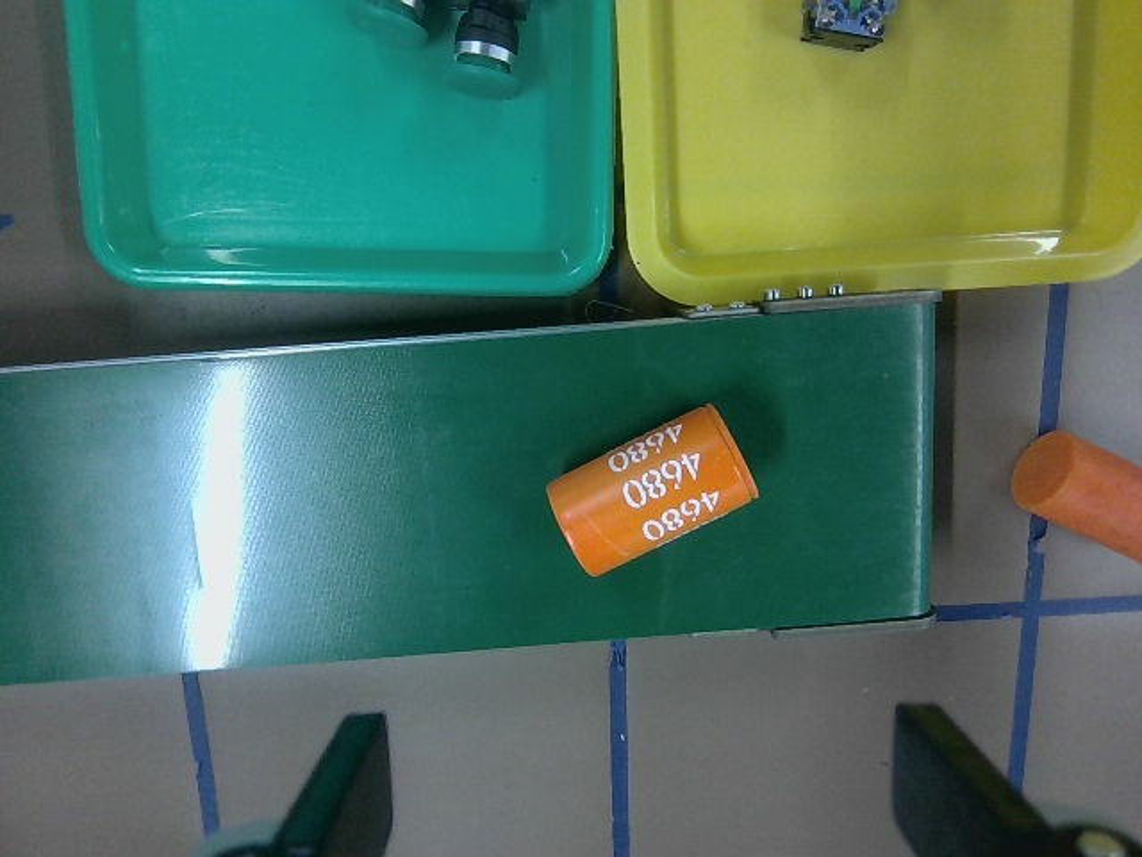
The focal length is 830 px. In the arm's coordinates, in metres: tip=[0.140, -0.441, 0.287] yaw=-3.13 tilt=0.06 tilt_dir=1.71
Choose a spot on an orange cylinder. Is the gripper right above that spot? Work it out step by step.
Orange cylinder: at (661, 486)
Spot straight below the gripper: (601, 495)
Error right in the picture ≈ 0.025 m
Error up in the picture ≈ 0.005 m
Picture right, in the arm's axes = (cos(yaw), sin(yaw)) = (cos(-3.13), sin(-3.13)) = (-1.000, -0.012)
Picture up, in the arm's axes = (-sin(yaw), cos(yaw)) = (0.012, -1.000)
Move = error right · picture right + error up · picture up = 0.025 · (-1.000, -0.012) + 0.005 · (0.012, -1.000) = (-0.025, -0.005) m
Target = tip + move = (0.140, -0.441) + (-0.025, -0.005) = (0.115, -0.446) m
Distance to move = √((-0.025)² + (-0.005)²) = 0.025 m
Lined up (within 0.02 m)? 0.025 ≥ 0.02, so no
